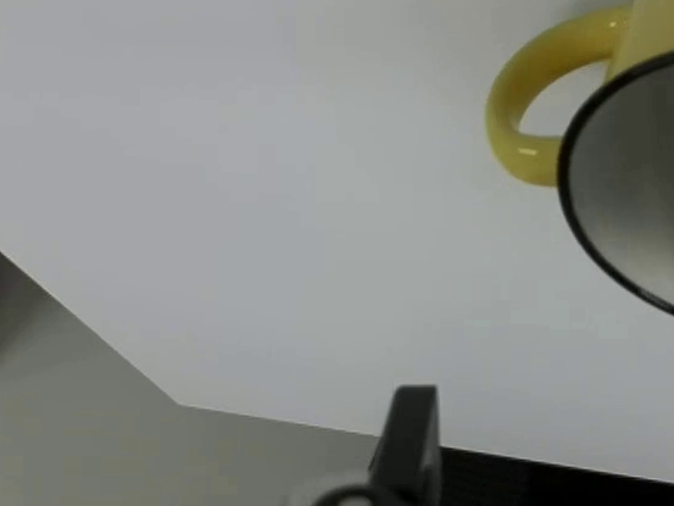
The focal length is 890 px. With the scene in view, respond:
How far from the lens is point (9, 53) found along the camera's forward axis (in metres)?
0.418

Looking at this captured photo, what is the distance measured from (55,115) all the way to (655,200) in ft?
1.019

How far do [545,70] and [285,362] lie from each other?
36.9 cm

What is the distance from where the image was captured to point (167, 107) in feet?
1.319

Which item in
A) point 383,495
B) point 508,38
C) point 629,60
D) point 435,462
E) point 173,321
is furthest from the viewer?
point 173,321

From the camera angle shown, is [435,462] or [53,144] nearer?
[435,462]

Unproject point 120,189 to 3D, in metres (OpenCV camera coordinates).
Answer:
(-0.105, -0.031, 0.480)

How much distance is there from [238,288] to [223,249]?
38 millimetres

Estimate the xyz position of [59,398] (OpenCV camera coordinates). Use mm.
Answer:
(-341, 185, 1206)

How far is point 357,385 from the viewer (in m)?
0.567

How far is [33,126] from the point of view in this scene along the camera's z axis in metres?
0.461

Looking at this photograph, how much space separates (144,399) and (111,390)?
52 mm

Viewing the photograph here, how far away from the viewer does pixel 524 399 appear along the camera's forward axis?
1.612ft

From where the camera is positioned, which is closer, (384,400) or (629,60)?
(629,60)

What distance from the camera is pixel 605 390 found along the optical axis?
1.466 feet

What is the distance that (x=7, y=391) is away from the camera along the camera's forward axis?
124.6 cm

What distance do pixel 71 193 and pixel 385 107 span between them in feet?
0.738

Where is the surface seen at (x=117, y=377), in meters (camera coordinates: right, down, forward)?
(-0.268, 0.158, 1.191)

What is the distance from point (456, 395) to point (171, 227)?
0.603ft

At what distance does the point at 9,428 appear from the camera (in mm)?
1210

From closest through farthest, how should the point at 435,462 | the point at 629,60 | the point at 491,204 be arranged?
the point at 435,462 → the point at 629,60 → the point at 491,204

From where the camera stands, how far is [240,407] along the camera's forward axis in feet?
2.246

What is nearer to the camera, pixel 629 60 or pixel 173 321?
pixel 629 60
